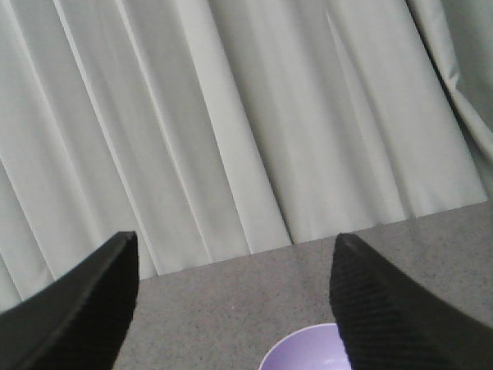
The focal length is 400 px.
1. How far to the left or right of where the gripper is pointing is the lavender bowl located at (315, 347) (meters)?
Right 0.092 meters.
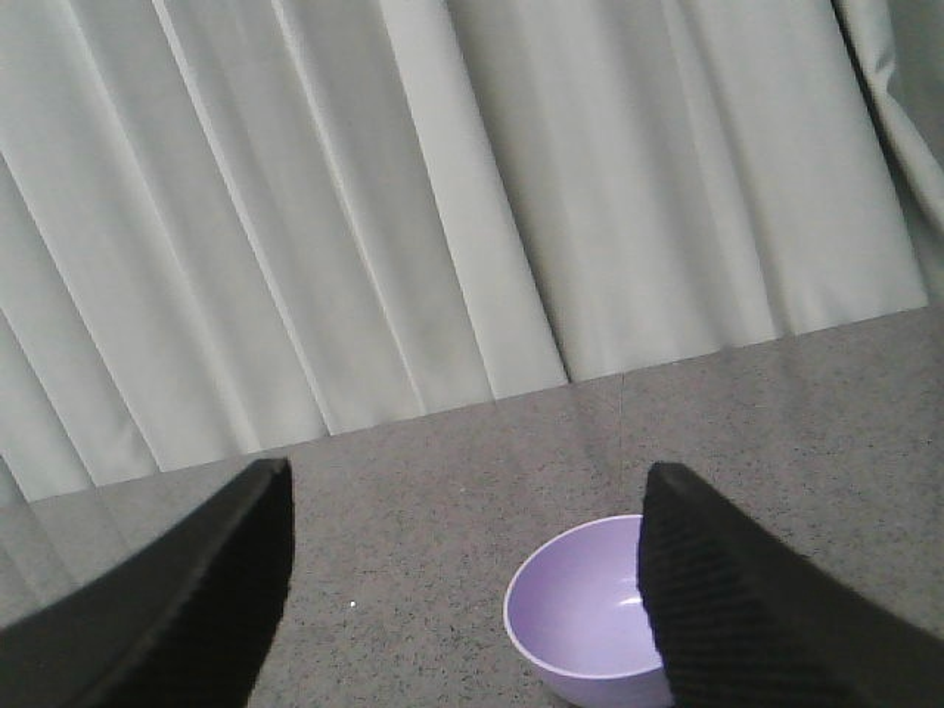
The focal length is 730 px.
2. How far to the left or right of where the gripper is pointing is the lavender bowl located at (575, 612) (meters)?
Right 0.070 meters.
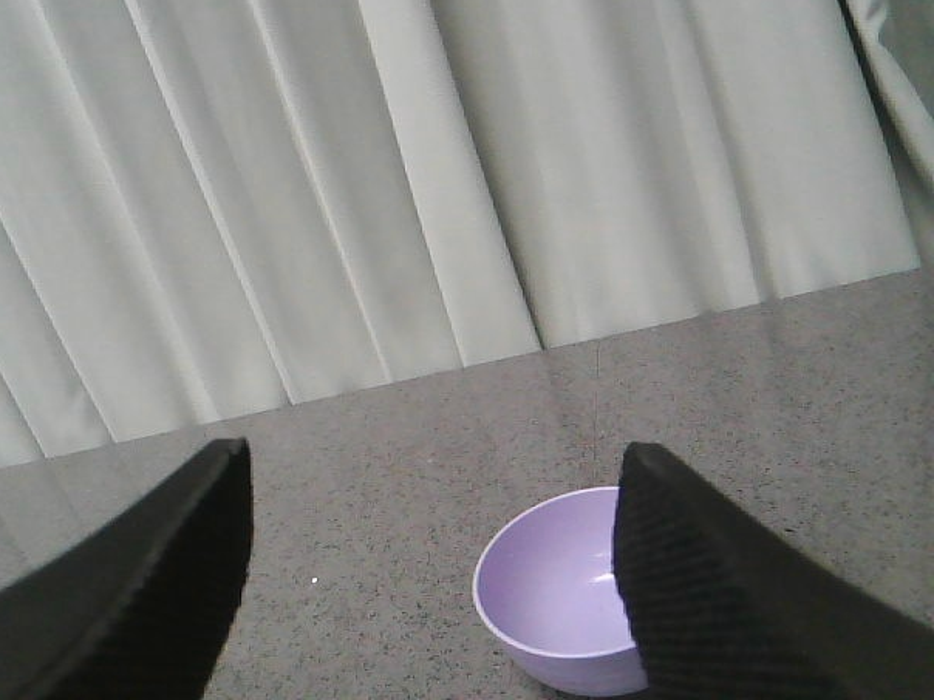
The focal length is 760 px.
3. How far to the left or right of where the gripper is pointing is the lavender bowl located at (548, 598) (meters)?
Right 0.069 meters.
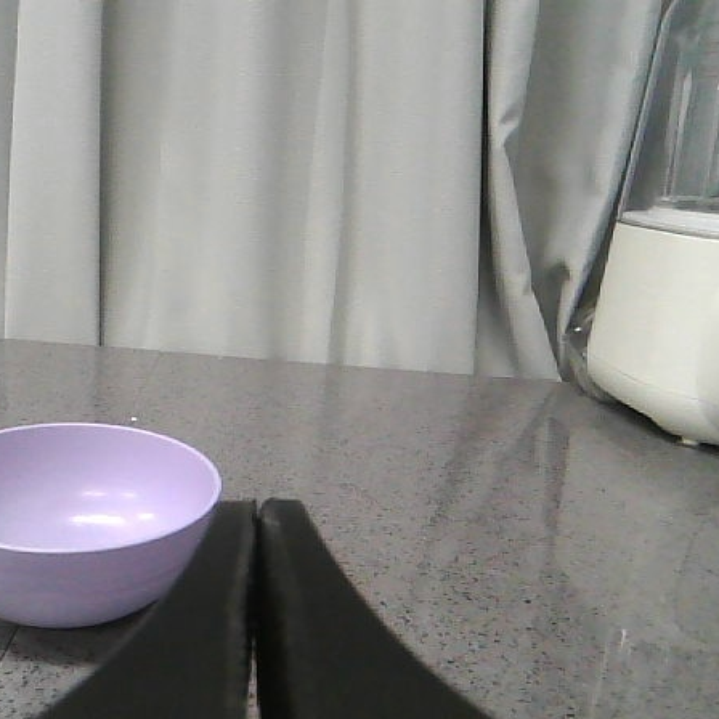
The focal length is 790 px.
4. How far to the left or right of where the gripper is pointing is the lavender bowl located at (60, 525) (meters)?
Left 0.098 meters.
